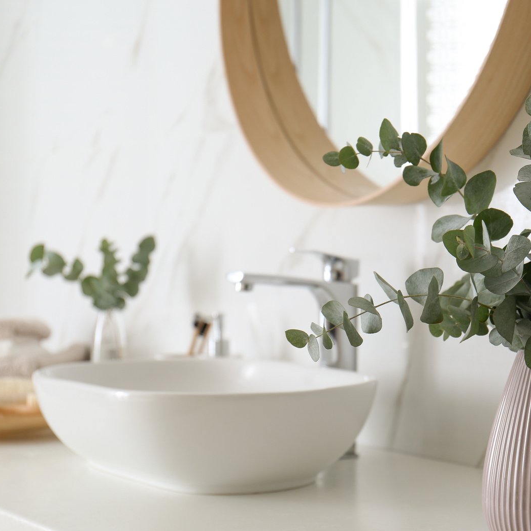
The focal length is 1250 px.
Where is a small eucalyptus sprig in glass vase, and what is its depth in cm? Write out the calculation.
Pixel: (104, 282)
Edges: (29, 267), (146, 275)
Size in the image = √((146 - 29)² + (275 - 267)²) = 117 px
True size ≈ 19.5 cm
Distance from the camera = focal length · true size / size in the image = 1250 · 19.5 / 117 = 208.3 cm
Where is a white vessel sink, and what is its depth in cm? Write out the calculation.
Pixel: (206, 420)
Edges: (43, 415), (362, 427)
Size in the image = √((362 - 43)² + (427 - 415)²) = 319 px
True size ≈ 37.3 cm
Distance from the camera = focal length · true size / size in the image = 1250 · 37.3 / 319 = 146.2 cm
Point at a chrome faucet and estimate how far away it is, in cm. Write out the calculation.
Pixel: (322, 293)
Edges: (230, 273), (355, 348)
Size in the image = √((355 - 230)² + (348 - 273)²) = 146 px
True size ≈ 19.8 cm
Distance from the camera = focal length · true size / size in the image = 1250 · 19.8 / 146 = 169.5 cm
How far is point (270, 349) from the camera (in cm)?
190.9
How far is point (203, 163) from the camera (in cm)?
202.9
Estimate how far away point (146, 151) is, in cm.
215.7
